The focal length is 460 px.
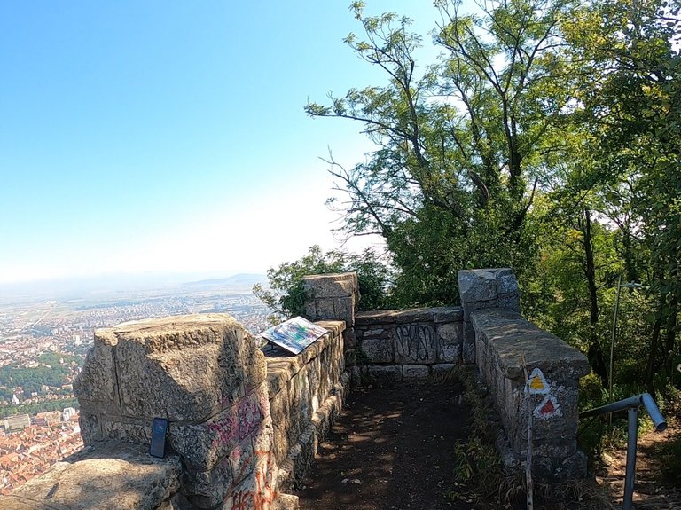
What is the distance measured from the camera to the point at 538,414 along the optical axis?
316 cm

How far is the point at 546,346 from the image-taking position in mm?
3479

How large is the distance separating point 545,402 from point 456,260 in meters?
4.47

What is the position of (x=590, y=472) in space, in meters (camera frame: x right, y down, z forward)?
(1.83, 1.59, 3.34)

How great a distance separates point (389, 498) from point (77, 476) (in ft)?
8.21

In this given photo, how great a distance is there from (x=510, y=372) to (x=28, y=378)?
661 cm

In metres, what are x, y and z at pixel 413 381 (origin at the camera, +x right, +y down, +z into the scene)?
(0.96, 1.67, 6.01)

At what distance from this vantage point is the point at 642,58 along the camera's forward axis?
171 inches

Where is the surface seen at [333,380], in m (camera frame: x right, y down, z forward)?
(-0.08, 1.46, 5.28)

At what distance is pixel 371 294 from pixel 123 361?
556 centimetres

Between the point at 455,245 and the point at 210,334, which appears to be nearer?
the point at 210,334

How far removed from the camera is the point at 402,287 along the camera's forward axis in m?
7.62

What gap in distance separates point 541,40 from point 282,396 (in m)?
10.6

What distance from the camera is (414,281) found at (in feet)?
24.7

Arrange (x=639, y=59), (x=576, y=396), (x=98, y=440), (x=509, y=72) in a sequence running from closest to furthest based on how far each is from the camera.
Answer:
(x=98, y=440) → (x=576, y=396) → (x=639, y=59) → (x=509, y=72)

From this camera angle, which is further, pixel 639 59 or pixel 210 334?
pixel 639 59

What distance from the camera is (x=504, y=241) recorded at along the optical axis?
8305 millimetres

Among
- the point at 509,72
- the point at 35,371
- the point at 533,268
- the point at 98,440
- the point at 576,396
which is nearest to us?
the point at 98,440

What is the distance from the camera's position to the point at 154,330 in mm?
1909

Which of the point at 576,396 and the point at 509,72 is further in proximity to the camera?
the point at 509,72

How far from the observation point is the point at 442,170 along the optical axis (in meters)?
10.7

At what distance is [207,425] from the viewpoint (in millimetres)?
1884

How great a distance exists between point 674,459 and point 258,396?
3.59m
